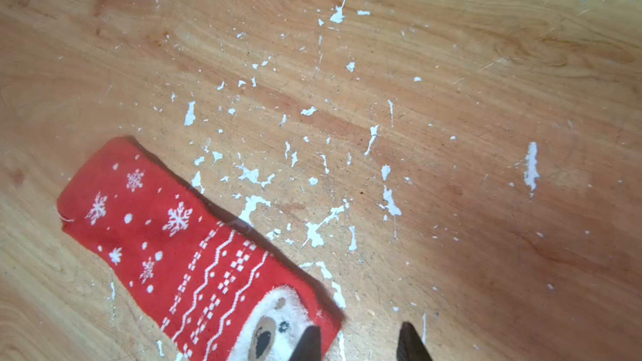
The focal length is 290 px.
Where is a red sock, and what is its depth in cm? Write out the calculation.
Pixel: (228, 303)
Edge pixels: (153, 319), (230, 227)
Apparent size = √((230 - 153)² + (319 - 227)²) = 120 px
Actual size ≈ 7.9 cm
Depth = focal length × actual size / apparent size = 290 × 7.9 / 120 = 19.1 cm
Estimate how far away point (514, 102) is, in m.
0.188
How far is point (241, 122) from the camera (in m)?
0.223
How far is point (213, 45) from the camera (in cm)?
24.2
